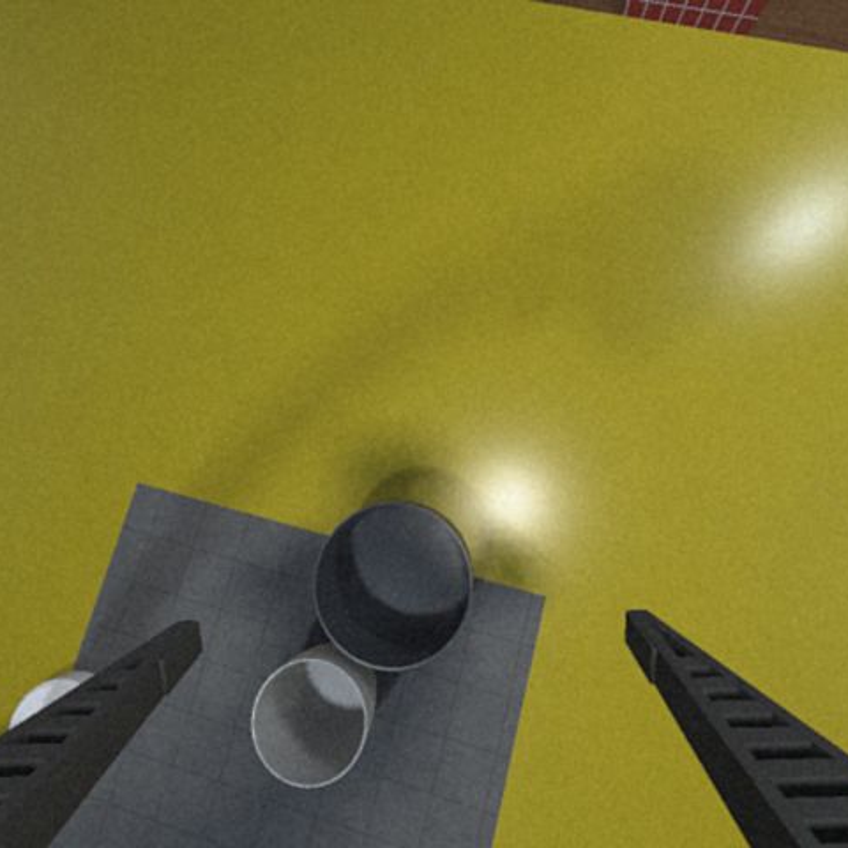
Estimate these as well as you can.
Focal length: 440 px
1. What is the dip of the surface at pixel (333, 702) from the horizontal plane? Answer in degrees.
0
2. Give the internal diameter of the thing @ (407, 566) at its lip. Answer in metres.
0.123
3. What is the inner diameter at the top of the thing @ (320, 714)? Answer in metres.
0.085
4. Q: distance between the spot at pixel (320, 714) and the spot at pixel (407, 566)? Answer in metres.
0.145
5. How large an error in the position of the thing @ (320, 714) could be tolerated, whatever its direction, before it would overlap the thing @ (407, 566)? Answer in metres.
0.007
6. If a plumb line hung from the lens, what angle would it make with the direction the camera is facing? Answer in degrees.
11
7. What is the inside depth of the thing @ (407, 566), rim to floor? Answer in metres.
0.052
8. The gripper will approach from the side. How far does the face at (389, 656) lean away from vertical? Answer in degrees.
1
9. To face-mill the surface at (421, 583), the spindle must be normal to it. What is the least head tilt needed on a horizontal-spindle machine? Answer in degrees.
90
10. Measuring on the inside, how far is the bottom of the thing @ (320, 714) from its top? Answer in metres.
0.059
